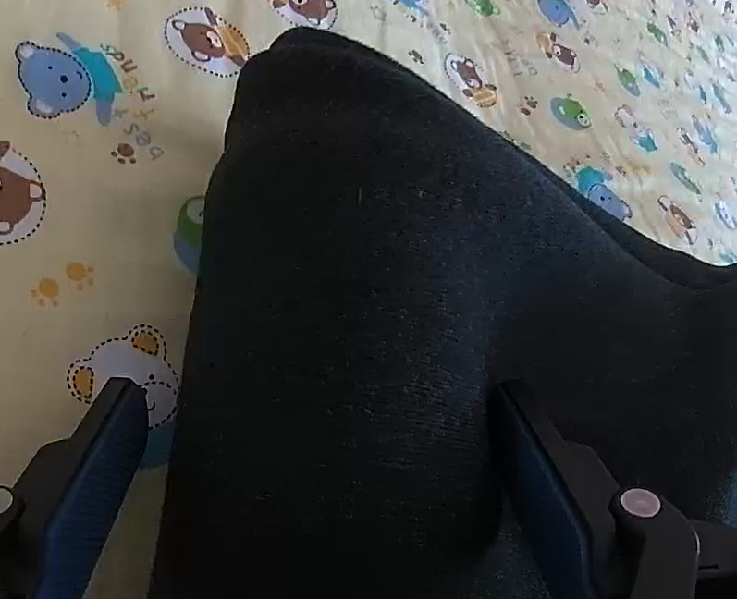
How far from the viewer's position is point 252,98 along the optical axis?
4.76 inches

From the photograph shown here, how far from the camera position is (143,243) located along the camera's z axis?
14.1 cm

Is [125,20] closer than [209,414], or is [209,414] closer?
[209,414]

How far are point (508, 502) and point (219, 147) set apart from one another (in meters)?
0.13

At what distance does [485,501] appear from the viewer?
103 mm

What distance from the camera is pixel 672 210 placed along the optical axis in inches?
11.06

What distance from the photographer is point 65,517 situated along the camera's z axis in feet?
0.23

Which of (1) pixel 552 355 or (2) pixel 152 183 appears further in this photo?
(2) pixel 152 183

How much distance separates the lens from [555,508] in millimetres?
84

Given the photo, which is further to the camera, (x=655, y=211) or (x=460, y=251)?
(x=655, y=211)

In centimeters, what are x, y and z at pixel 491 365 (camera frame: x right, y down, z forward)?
(2.6, 1.4, 11.8)

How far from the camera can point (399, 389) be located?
0.10 metres

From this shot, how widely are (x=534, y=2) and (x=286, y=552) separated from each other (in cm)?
34.0

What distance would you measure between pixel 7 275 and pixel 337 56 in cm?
9.4

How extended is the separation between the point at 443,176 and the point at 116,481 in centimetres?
8.9

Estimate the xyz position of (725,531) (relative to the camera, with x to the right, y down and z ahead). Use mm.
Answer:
(59, 40, 75)

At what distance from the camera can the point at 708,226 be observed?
0.981ft

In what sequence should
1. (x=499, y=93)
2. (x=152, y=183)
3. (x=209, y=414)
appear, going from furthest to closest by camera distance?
(x=499, y=93)
(x=152, y=183)
(x=209, y=414)

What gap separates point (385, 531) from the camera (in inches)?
3.61

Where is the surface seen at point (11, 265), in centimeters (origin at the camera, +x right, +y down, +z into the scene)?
(-8.6, -0.6, 11.9)

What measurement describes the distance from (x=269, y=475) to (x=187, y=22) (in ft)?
0.52

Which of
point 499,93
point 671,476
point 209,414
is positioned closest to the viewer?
point 209,414

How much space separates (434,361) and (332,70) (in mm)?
66
